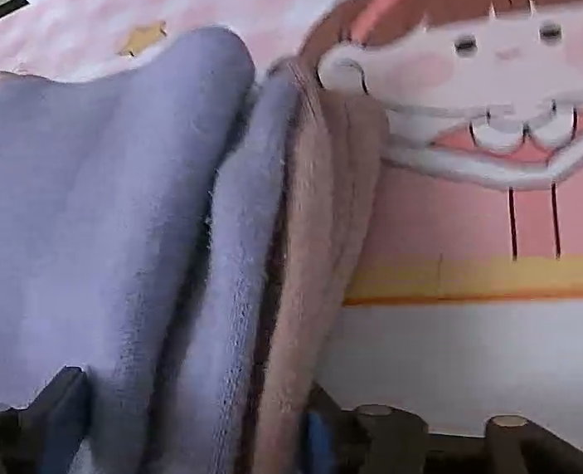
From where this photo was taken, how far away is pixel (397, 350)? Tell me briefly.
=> The photo places pixel (397, 350) at a depth of 17.6 cm.
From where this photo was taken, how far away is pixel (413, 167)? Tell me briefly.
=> The photo places pixel (413, 167) at a depth of 21.7 cm.
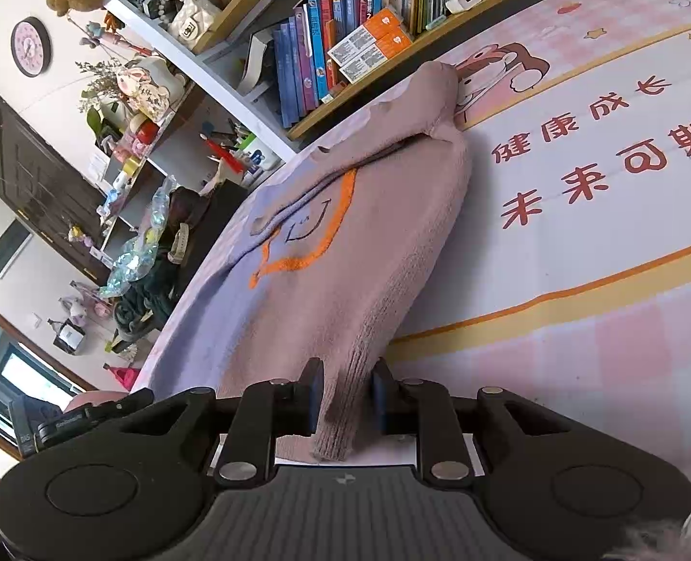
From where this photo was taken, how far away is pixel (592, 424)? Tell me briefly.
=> The photo places pixel (592, 424) at a depth of 8.9 cm.
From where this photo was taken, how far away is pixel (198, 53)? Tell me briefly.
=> The photo places pixel (198, 53) at a depth of 59.9 cm.
